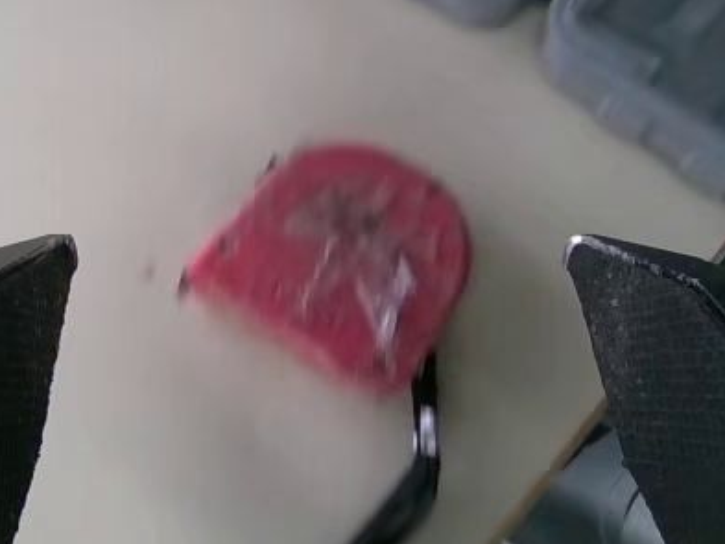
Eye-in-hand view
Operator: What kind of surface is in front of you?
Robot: A pale, off-white tabletop
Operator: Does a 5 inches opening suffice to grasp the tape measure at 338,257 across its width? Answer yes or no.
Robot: Yes
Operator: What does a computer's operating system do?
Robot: It manages hardware and runs programs.
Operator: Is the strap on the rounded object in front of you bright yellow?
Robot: No, the strap is black.
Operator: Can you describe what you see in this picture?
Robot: A blurry red, D-shaped object with a black strap, probably a tape measure, lies on a pale surface between my two dark gripper fingers, with grey plastic containers near the edges.
